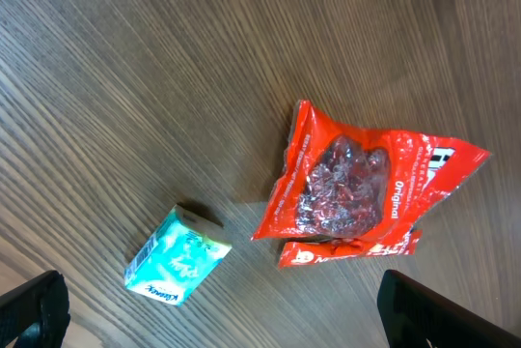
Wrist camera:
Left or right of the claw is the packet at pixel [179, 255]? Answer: left
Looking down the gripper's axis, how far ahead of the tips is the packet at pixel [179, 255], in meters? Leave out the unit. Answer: 0.111
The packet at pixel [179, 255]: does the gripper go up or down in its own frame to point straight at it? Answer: down
